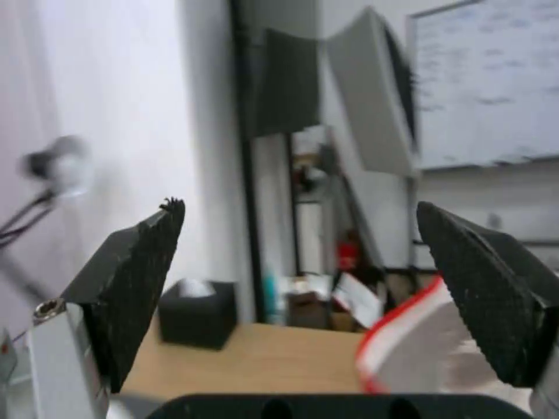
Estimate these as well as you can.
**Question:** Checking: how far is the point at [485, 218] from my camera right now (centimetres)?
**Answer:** 249.1 cm.

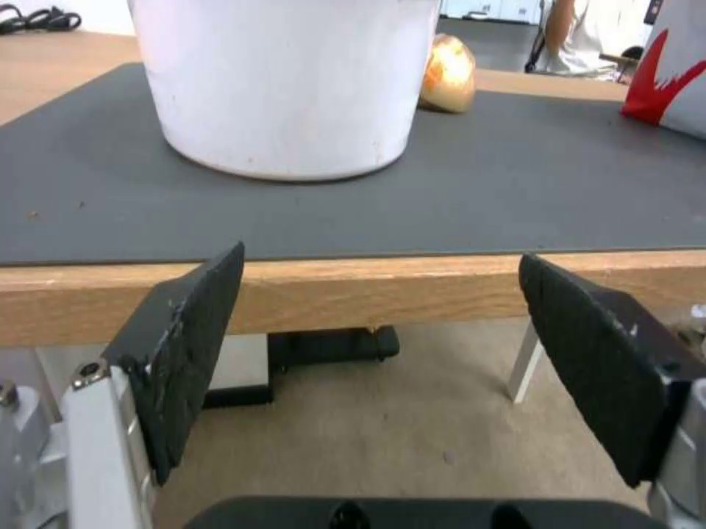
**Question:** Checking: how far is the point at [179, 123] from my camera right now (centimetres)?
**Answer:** 23.5 cm.

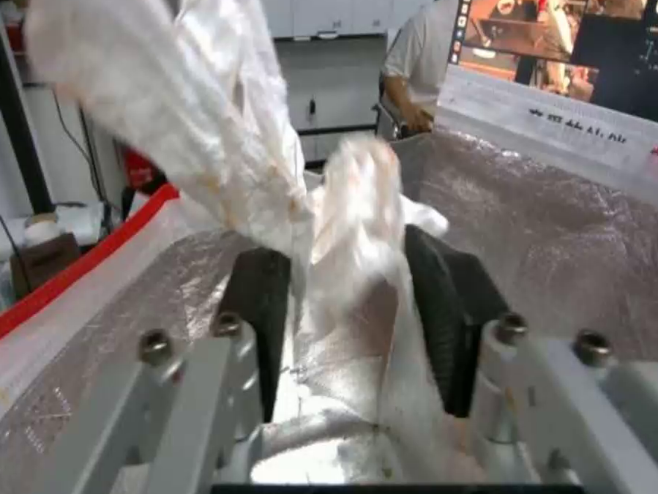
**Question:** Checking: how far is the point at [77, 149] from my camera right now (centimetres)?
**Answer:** 146.7 cm.

